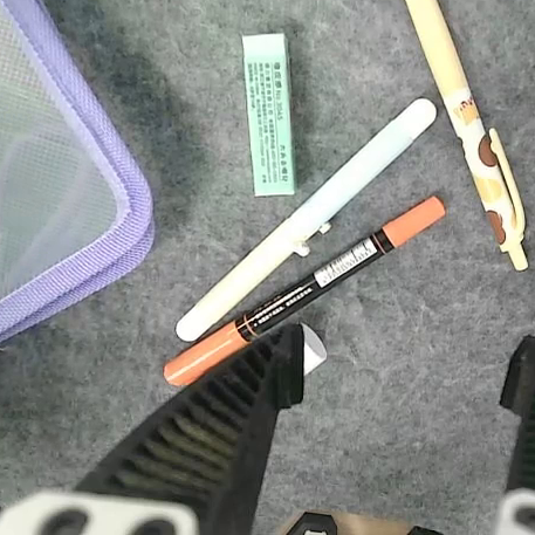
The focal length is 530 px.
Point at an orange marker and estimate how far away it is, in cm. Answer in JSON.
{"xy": [307, 290], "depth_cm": 22.1}
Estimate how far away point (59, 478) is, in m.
0.25
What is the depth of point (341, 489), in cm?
24.8
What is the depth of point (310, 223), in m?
0.21
